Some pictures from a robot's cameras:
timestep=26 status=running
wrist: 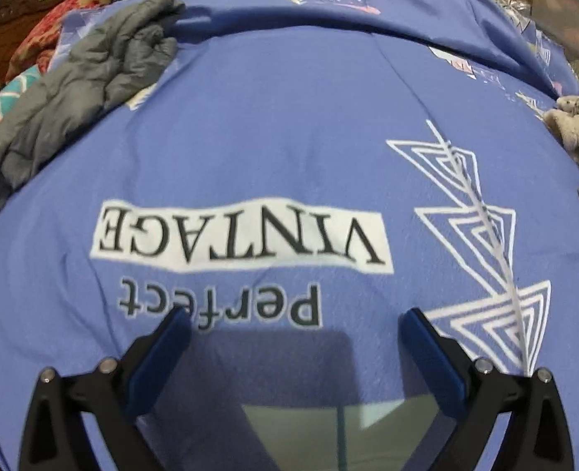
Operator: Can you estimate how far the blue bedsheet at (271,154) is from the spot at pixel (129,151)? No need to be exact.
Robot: Roughly 0.11m
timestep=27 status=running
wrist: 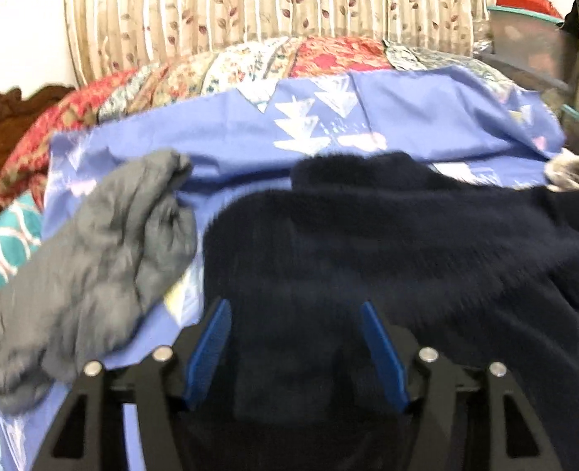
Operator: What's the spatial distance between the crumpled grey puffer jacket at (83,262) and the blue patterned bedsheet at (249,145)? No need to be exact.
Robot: Roughly 0.30m
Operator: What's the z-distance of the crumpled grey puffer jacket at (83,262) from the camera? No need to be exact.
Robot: Roughly 0.21m
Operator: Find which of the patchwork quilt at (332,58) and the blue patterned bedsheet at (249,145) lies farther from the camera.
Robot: The patchwork quilt
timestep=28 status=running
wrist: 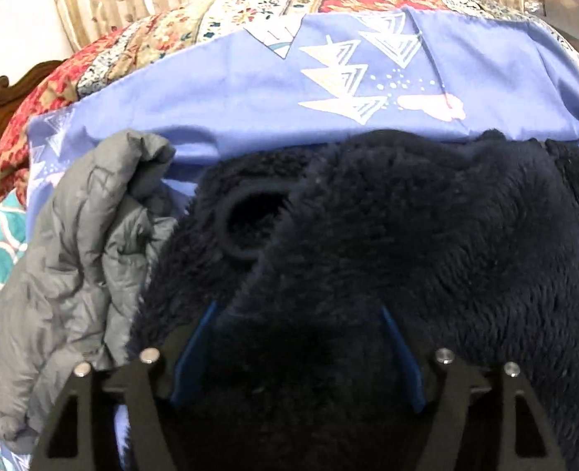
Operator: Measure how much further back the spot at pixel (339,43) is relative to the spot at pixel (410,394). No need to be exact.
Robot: Roughly 0.18m
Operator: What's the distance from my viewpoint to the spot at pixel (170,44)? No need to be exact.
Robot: Roughly 0.29m
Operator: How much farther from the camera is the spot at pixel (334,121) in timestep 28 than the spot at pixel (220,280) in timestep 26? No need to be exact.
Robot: 0.12m
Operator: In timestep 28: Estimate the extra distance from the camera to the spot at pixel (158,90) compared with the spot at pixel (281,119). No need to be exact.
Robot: Roughly 0.05m
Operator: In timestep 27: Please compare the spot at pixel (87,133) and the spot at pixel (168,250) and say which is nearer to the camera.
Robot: The spot at pixel (168,250)
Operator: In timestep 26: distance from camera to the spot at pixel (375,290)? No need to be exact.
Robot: Roughly 0.11m
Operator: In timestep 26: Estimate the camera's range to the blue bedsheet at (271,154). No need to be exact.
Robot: Roughly 0.16m
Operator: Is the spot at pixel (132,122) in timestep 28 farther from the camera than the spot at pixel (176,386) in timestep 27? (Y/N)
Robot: Y
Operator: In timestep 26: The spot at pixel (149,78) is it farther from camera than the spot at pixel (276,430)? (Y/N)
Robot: Y
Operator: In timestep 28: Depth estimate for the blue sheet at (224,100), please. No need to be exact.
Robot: Roughly 0.26m
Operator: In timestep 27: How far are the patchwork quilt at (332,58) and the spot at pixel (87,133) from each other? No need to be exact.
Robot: Roughly 0.61m
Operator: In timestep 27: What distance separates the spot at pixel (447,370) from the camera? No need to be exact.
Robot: Roughly 0.06m
